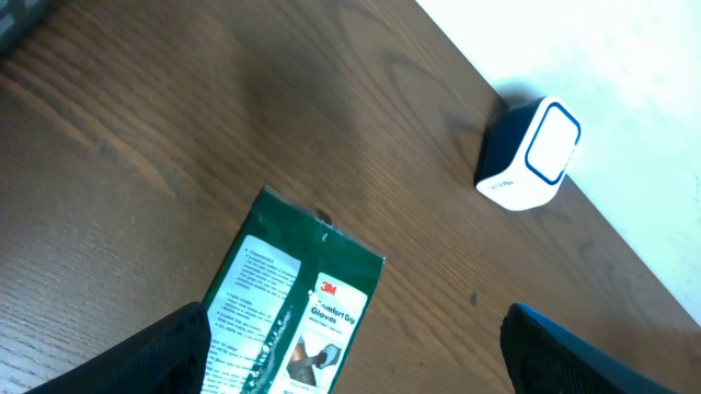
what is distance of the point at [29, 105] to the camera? around 22.6 centimetres
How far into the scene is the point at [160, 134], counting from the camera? around 26.6 centimetres
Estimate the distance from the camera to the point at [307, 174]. around 32.7 centimetres
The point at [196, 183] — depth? around 27.5 centimetres
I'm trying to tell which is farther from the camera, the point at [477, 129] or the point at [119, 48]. the point at [477, 129]
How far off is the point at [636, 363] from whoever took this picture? around 63.3 centimetres
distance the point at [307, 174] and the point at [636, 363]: around 70.7 centimetres
